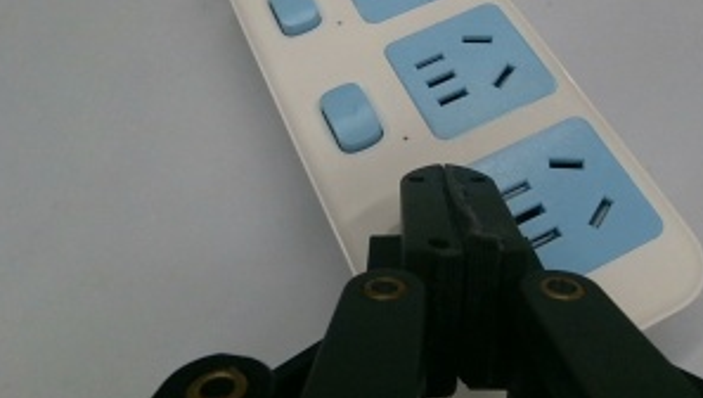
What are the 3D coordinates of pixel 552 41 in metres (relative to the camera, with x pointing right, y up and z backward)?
(0.067, 0.053, -0.165)

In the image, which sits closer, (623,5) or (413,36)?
(413,36)

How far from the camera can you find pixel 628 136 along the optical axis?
146mm

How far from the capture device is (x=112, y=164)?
0.171 m

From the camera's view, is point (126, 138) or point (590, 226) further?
point (126, 138)

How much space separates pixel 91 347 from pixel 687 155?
177 mm

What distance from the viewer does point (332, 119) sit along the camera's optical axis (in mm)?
127

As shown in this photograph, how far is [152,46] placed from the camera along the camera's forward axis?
0.191 m

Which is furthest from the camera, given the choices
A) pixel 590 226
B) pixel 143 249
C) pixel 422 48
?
pixel 143 249

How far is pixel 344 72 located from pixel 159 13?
99 mm

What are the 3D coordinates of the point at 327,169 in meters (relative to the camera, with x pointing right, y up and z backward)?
(-0.005, 0.007, -0.124)

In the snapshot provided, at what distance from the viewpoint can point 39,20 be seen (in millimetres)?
206

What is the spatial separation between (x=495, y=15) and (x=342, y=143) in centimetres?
5.6

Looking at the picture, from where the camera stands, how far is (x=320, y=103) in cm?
13.1

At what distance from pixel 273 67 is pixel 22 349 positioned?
0.103 meters

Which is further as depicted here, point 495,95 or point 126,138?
point 126,138

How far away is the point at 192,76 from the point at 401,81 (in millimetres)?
85

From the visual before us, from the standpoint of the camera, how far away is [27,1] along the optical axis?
211 mm

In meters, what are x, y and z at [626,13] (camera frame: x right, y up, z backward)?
(0.093, 0.063, -0.165)

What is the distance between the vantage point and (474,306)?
77 millimetres

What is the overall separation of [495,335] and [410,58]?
81 millimetres

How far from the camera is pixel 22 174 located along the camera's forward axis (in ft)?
0.575

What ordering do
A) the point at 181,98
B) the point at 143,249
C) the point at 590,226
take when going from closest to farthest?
the point at 590,226 → the point at 143,249 → the point at 181,98
